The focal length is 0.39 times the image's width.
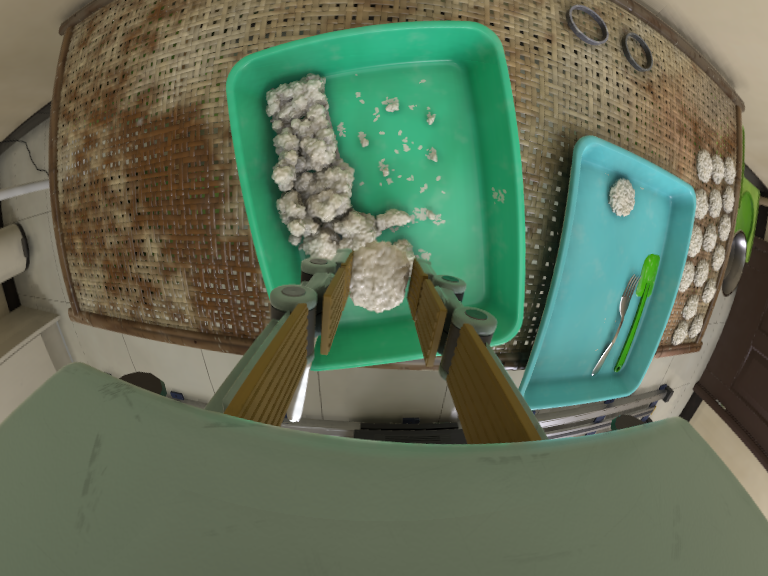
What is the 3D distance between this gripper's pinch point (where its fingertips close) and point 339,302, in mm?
47

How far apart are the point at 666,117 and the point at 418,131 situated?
1.372 feet

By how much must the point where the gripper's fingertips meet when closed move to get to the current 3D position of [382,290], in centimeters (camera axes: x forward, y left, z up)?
(1.7, -0.1, -0.4)

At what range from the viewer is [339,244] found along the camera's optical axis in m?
0.307

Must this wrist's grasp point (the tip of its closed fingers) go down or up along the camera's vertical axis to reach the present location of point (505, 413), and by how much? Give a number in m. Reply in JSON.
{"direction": "down", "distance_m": 0.038}

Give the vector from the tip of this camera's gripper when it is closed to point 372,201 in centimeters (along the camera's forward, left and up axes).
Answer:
(10.2, 1.0, 8.9)

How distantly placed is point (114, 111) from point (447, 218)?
492 mm

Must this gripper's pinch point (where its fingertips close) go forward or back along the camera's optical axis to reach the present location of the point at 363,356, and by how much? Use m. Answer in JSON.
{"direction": "forward", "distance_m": 0.115}

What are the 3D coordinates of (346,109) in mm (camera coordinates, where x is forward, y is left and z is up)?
(265, 38, 183)

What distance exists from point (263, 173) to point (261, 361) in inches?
9.50

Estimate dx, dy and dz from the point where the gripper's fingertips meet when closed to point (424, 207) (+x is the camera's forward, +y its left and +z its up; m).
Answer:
(0.105, -0.045, 0.083)

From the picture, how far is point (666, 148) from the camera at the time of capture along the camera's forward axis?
0.275 m

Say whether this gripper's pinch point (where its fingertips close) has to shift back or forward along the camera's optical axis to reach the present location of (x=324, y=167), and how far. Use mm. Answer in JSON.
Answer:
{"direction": "forward", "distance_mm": 80}

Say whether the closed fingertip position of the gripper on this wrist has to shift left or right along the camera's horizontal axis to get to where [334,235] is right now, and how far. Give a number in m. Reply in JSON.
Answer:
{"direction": "left", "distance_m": 0.050}

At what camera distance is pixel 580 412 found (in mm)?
942

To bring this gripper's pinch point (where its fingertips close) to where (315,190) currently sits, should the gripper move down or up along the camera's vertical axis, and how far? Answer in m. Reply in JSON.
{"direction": "up", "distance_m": 0.096}

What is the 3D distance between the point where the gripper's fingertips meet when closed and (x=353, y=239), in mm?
113

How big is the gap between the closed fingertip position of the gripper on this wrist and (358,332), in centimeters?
15.7

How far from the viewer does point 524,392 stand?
355mm

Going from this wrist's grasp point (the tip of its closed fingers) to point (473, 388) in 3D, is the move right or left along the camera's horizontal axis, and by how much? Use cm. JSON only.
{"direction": "right", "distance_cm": 3.4}
